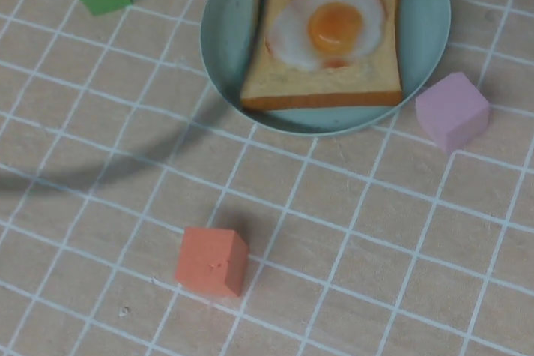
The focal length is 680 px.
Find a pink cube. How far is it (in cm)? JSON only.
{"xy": [453, 108], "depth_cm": 44.3}
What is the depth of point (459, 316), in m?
0.432
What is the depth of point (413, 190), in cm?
46.4
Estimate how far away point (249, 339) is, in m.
0.448
